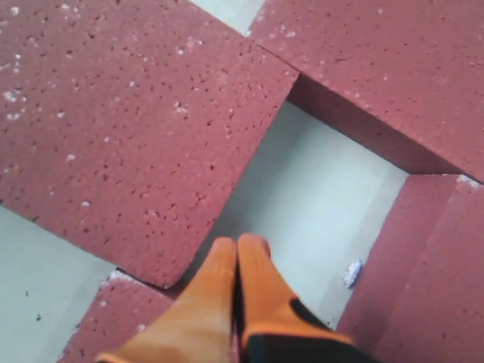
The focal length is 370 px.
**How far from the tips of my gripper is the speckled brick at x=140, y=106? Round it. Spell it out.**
nine centimetres

